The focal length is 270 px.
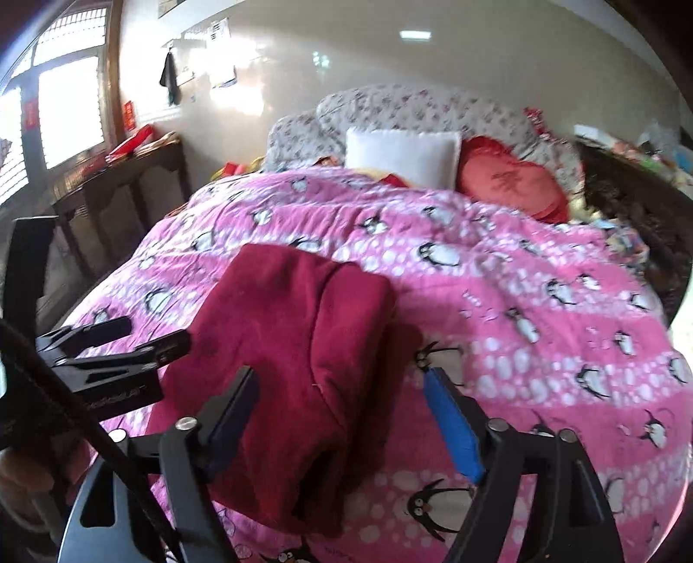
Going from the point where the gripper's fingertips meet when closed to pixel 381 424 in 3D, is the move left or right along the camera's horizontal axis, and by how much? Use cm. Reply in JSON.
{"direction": "right", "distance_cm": 3.0}

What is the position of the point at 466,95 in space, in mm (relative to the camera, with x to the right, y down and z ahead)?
(471, -767, 703)

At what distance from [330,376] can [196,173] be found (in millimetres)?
2015

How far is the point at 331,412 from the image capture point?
14.6 centimetres

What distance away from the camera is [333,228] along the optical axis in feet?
1.273

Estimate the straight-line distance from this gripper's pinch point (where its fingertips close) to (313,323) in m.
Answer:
0.088

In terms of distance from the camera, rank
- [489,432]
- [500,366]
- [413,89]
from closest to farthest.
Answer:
1. [489,432]
2. [500,366]
3. [413,89]

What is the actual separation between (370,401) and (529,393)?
156mm

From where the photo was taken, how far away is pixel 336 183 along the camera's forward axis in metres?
0.530

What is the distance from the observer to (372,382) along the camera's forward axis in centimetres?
21.2

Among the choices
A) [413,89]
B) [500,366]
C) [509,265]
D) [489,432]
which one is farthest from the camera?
[413,89]

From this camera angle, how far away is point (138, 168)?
119.6cm

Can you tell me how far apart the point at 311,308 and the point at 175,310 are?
0.754 feet

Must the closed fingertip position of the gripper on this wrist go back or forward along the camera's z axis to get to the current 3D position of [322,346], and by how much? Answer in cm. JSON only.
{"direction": "forward", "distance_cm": 5.9}

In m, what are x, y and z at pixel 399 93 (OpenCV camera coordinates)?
(0.219, -0.780, 0.776)

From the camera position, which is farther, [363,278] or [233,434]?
[363,278]

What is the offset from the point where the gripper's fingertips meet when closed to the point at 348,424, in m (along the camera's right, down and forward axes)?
(0.003, 0.043, 0.025)

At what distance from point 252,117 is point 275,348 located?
160.3cm

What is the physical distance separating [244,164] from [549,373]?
1774 millimetres

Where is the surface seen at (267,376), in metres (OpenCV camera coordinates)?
(-0.052, 0.055, 0.175)

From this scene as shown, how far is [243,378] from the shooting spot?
3.94 inches

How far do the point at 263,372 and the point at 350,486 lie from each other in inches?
4.24

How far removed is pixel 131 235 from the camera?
1940mm

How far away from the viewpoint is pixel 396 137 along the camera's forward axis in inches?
30.98

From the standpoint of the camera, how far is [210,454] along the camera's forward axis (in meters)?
0.062

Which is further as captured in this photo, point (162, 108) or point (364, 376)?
point (162, 108)
